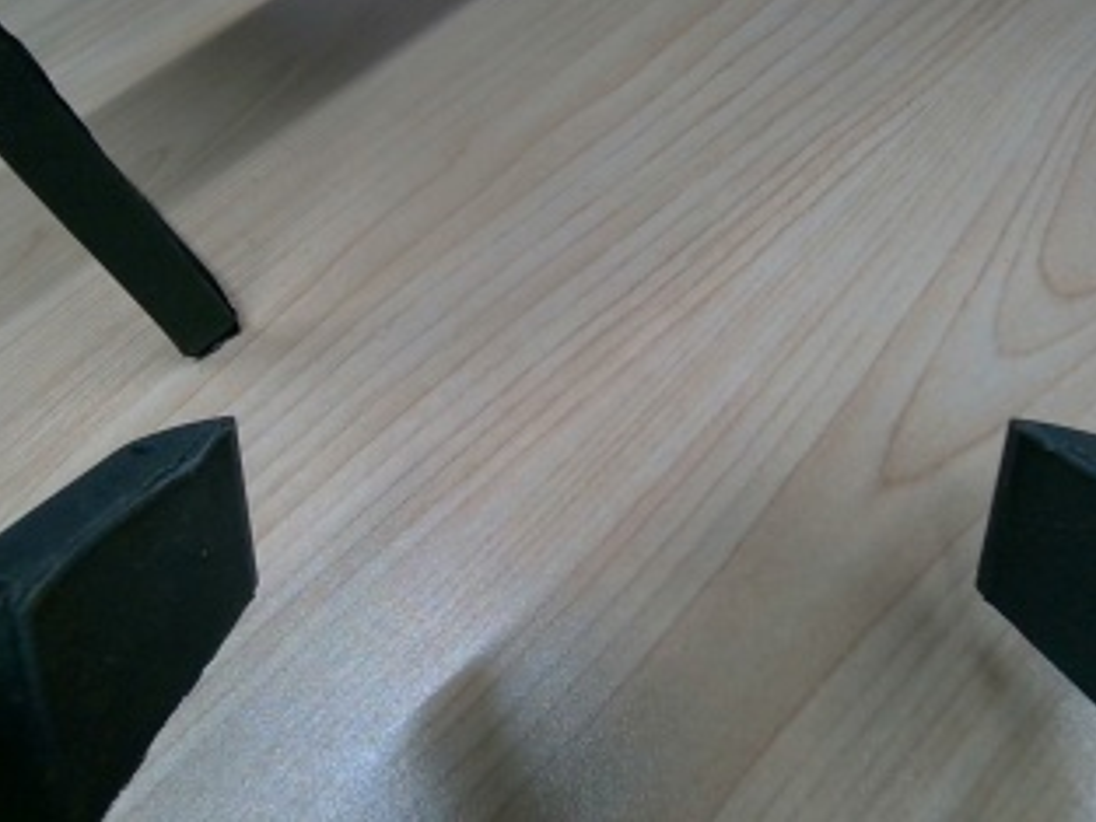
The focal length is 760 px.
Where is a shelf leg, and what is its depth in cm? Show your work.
Pixel: (75, 194)
Edges: (17, 172), (75, 116)
Apparent size = sqrt((75 - 17)^2 + (172 - 116)^2) = 81 px
Real size: about 1.7 cm
Distance from the camera = focal length * real size / apparent size = 760 * 1.7 / 81 = 16.0 cm
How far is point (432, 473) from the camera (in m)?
0.166
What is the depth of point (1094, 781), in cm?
11.1
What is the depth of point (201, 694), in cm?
15.0
